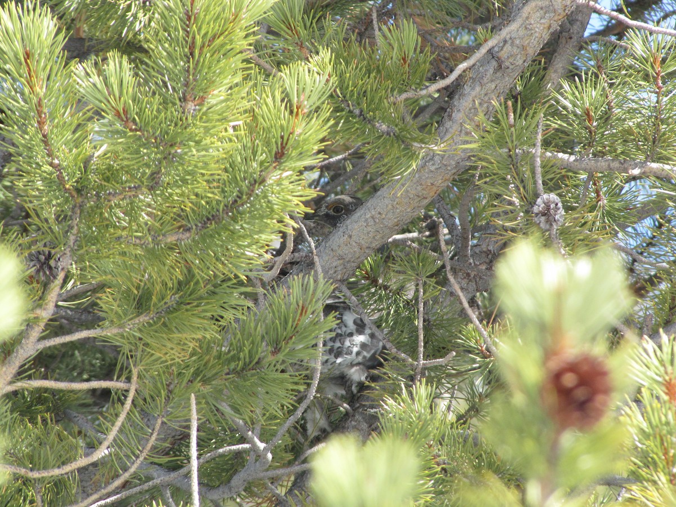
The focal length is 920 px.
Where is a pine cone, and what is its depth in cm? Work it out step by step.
Position in the image: (576, 390)
Endpoints: (575, 355), (577, 428)
Apparent size = √((577 − 575)² + (428 − 355)²) = 73 px
True size ≈ 4.1 cm
Distance = focal length × true size ÷ apparent size = 920 × 4.1 ÷ 73 = 51.7 cm
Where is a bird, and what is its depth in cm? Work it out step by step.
Position in the image: (344, 337)
Endpoints: (328, 432), (346, 195)
Apparent size = √((346 − 328)² + (432 − 195)²) = 238 px
True size ≈ 32.0 cm
Distance = focal length × true size ÷ apparent size = 920 × 32.0 ÷ 238 = 123.7 cm
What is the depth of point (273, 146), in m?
0.676
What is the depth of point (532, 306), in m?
0.507
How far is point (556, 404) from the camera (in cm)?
51.9
